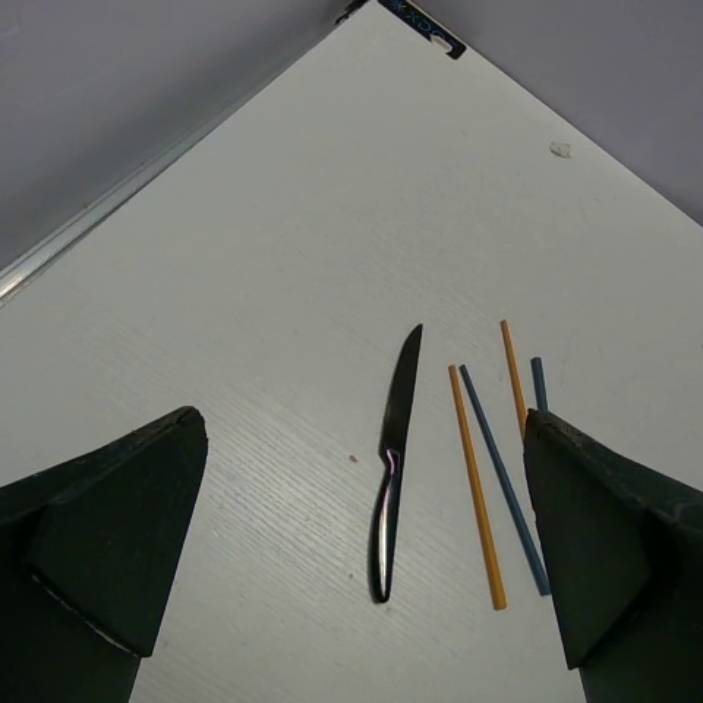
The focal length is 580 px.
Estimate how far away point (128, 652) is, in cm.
10.6
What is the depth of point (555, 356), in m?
0.519
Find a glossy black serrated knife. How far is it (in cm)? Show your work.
Pixel: (396, 425)
Endpoints: (375, 599), (406, 340)
Span in pixels = sqrt((406 - 375)^2 + (599 - 340)^2) = 261 px
True span: about 19.6 cm
Depth = focal length * true span / span in pixels = 580 * 19.6 / 261 = 43.6 cm
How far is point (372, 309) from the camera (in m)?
0.472
